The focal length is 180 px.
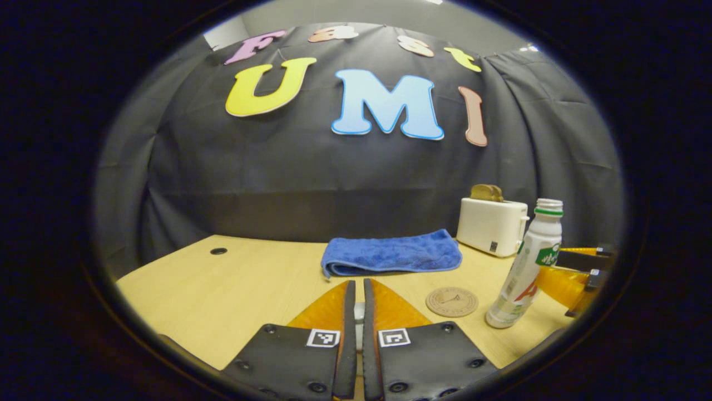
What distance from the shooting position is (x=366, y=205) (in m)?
0.65

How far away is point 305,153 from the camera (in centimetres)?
59.3

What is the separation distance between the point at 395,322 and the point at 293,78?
870mm

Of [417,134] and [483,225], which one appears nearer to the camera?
[483,225]

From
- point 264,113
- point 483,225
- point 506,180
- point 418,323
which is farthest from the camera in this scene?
point 506,180

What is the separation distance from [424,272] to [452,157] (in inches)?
20.86

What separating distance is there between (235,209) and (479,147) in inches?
42.98

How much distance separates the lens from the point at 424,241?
1.805ft

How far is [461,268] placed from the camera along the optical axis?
38.1 cm

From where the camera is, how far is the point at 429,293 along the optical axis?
29.4 centimetres

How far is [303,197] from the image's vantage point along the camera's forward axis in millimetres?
618

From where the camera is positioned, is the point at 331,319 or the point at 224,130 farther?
the point at 224,130

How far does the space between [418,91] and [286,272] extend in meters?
0.87

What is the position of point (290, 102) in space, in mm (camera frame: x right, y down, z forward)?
(-269, -453, 553)

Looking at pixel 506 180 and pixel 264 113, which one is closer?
pixel 264 113

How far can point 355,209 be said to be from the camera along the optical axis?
64.5 cm

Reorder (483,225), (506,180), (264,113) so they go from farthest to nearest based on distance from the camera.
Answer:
1. (506,180)
2. (264,113)
3. (483,225)

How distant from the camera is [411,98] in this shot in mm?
591

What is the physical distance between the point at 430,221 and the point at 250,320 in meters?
0.69

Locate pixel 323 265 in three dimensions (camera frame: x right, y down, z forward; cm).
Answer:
(-8.3, 15.6, 38.5)

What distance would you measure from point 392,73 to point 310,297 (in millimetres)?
930

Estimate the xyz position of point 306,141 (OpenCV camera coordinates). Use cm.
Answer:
(-19.2, -25.6, 58.6)

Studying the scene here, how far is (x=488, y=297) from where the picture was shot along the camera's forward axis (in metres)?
0.23
